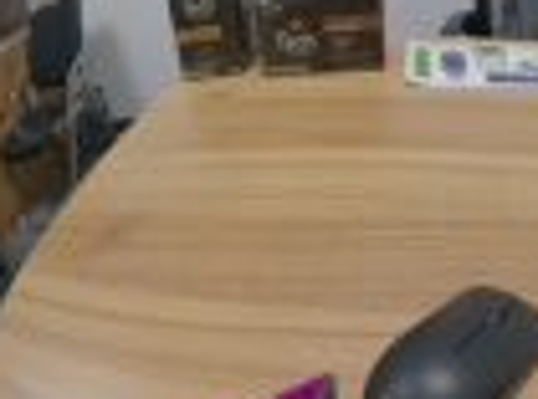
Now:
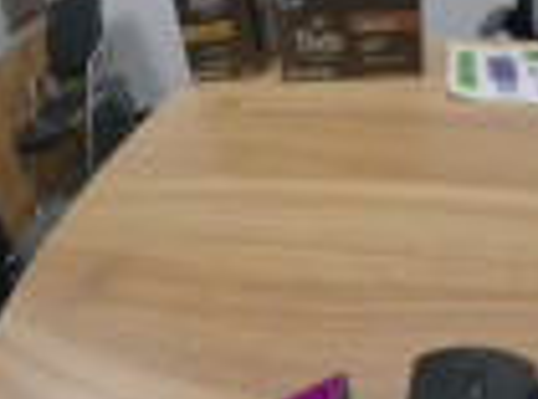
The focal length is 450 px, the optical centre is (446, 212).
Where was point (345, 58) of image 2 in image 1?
[319, 55]
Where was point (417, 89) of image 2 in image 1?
[380, 79]
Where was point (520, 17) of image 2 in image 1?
[478, 20]
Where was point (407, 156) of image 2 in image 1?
[371, 129]
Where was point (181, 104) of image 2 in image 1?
[175, 98]
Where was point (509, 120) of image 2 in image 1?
[456, 101]
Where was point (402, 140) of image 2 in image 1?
[367, 118]
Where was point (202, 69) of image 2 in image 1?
[193, 68]
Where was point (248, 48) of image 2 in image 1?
[234, 49]
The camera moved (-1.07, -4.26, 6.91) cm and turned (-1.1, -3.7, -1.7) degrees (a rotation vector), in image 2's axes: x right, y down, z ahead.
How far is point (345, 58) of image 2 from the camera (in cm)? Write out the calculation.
In image 1: (319, 55)
Lens distortion: too large to triangulate
Depth ≈ 42.1 cm
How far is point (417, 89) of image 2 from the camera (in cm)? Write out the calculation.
In image 1: (380, 79)
Lens distortion: too large to triangulate
Depth ≈ 42.0 cm
